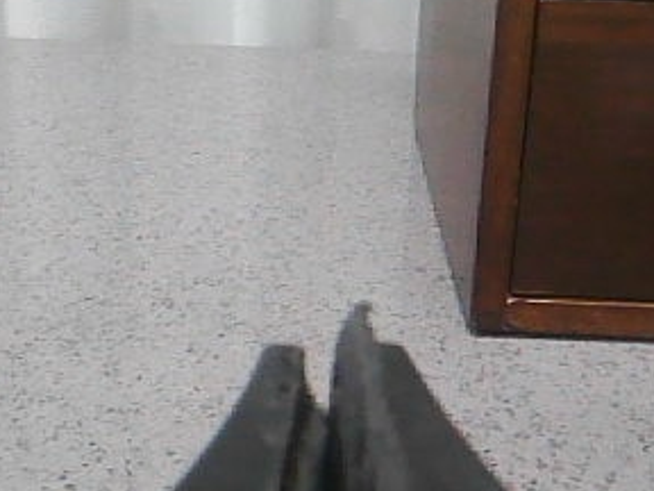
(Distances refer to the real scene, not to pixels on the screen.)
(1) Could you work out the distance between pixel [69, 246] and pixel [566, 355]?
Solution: 8 inches.
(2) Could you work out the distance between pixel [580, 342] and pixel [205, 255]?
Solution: 6 inches.
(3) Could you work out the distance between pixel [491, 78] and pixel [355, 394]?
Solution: 10 inches.
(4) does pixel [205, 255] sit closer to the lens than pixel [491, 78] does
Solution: Nope.
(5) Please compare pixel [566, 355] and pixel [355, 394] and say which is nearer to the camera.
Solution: Pixel [355, 394].
